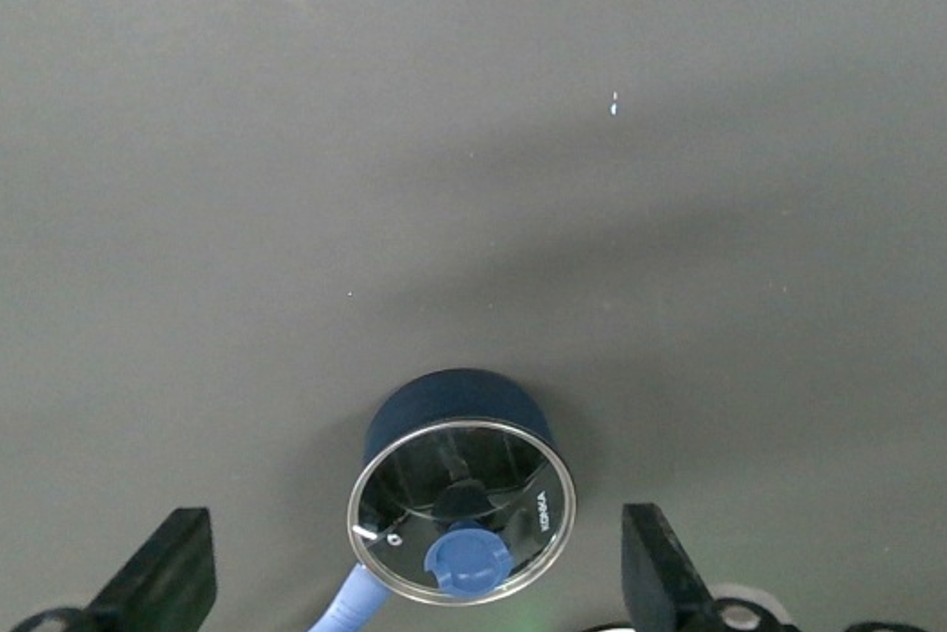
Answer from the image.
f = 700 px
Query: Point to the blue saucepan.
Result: (460,486)
